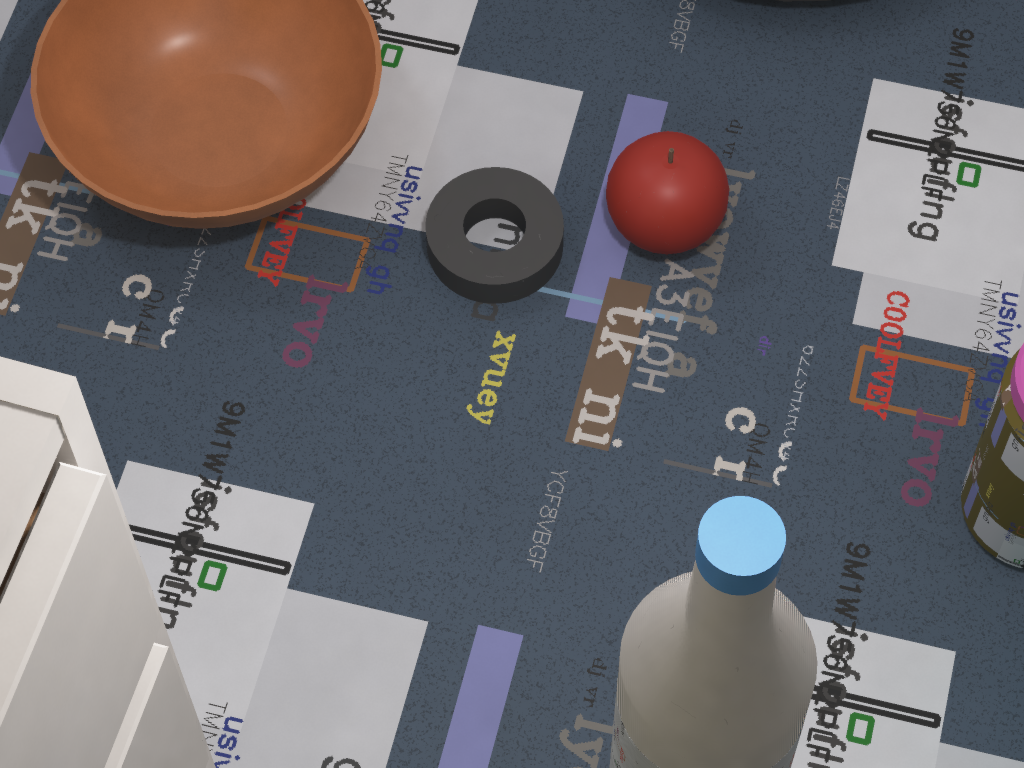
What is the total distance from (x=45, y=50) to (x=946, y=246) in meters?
0.472

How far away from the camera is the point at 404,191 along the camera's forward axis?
1.231 metres

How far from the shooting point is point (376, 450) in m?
1.160

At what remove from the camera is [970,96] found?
1.257 metres

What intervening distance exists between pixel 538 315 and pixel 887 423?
0.183 metres

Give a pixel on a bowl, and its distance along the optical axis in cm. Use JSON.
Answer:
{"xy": [205, 101], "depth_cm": 125.4}

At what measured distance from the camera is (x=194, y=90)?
1.257 m

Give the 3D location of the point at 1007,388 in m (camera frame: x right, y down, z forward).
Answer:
(0.218, 0.002, 1.040)

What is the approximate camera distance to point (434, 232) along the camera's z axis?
1197 millimetres

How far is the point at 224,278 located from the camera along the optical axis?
47.52 inches

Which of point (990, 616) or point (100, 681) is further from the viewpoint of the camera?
point (990, 616)

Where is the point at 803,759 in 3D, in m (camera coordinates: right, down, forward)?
(0.134, 0.172, 1.084)

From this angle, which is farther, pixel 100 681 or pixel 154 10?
pixel 154 10

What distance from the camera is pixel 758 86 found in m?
1.261

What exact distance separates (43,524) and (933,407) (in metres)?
0.698

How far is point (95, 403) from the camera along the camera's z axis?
1174 millimetres

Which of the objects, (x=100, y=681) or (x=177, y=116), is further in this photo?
(x=177, y=116)

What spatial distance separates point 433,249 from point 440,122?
9.2cm
